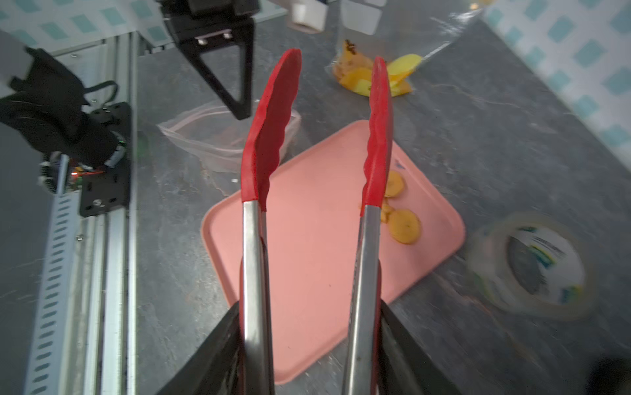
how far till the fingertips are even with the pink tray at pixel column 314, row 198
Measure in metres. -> 0.221 metres
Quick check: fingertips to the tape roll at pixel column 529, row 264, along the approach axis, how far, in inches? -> 5.9 inches
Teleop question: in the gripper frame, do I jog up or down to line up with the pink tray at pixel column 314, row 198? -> down
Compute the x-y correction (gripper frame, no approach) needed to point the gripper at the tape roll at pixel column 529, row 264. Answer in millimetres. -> 272 millimetres right / 111 millimetres down
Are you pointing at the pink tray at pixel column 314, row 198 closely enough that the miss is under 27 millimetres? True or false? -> false
